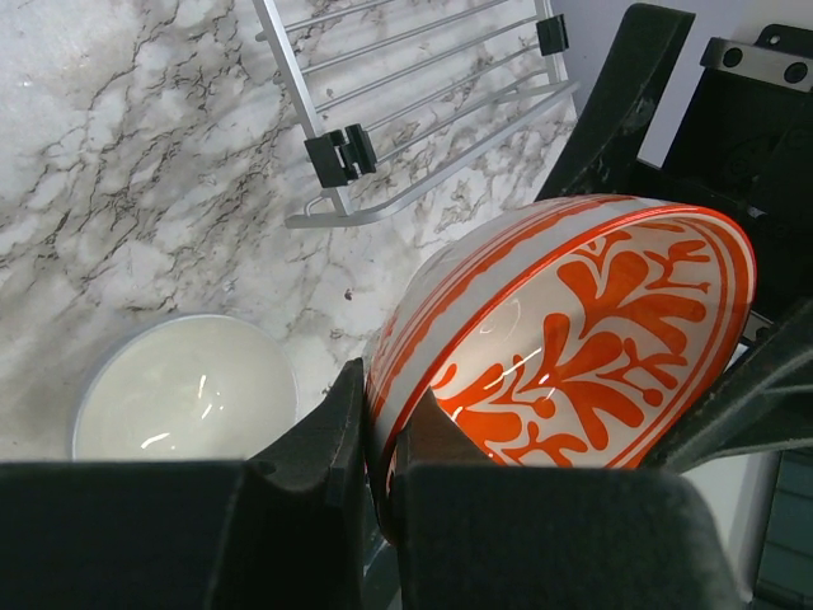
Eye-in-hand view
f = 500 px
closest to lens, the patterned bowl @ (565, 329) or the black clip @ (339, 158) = patterned bowl
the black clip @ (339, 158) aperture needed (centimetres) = 4
